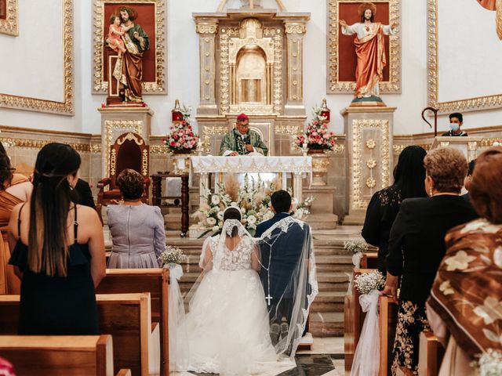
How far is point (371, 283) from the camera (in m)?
3.816
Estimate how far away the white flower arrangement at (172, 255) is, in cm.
482.4
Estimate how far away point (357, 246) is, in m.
5.219
